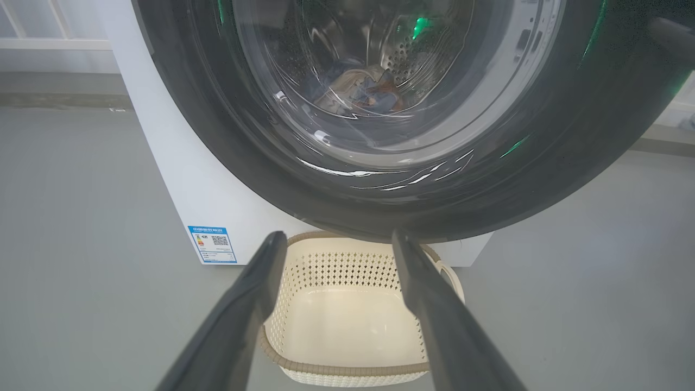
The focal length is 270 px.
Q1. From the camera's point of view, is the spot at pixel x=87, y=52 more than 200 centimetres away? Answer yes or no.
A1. No.

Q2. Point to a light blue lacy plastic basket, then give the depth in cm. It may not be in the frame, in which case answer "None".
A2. None

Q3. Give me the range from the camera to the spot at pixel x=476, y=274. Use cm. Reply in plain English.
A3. About 59.5 centimetres.

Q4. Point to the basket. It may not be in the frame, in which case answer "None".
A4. x=348, y=372

